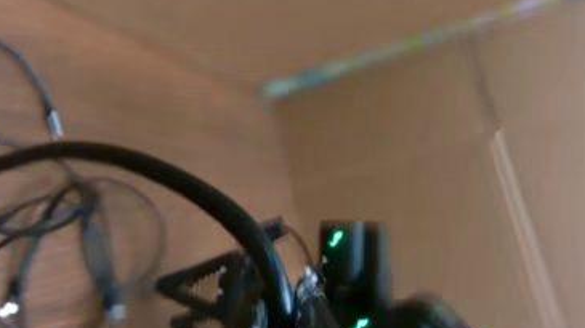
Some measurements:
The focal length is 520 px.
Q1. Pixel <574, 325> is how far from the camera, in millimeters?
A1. Around 923 mm.

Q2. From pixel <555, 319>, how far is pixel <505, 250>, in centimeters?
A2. Around 14.0 cm.

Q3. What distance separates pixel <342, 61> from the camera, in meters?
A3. Around 1.069 m.

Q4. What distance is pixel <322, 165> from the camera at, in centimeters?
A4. Around 112.6 cm.

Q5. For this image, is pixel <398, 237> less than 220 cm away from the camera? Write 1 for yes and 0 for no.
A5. 1

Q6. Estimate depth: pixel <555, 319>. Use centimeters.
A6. Around 93.6 cm.

